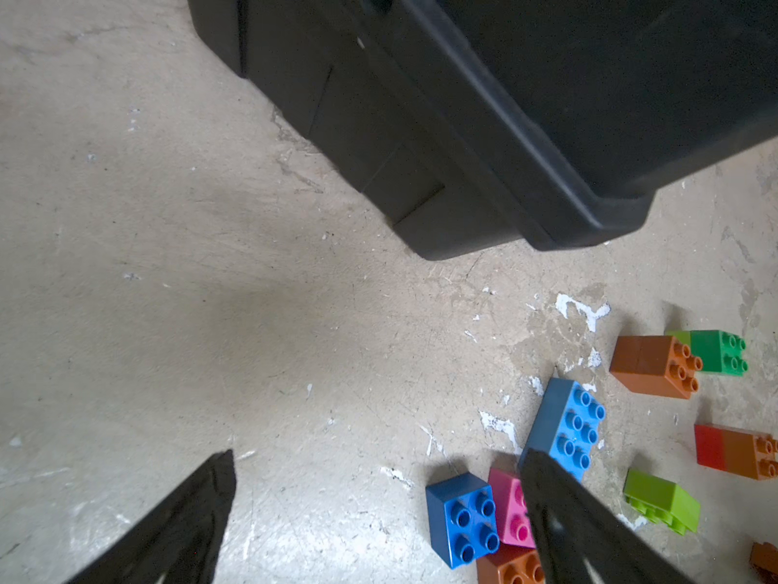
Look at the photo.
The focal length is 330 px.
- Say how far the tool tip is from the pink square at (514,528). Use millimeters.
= 134
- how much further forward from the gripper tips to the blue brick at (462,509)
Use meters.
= 0.040
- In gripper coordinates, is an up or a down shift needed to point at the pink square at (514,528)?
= down
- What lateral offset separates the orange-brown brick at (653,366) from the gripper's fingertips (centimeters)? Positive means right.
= 19.5
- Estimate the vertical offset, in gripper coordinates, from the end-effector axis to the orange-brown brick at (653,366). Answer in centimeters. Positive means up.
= -6.6
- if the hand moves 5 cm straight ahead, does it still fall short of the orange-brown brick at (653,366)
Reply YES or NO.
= YES
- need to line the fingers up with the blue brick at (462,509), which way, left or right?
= right
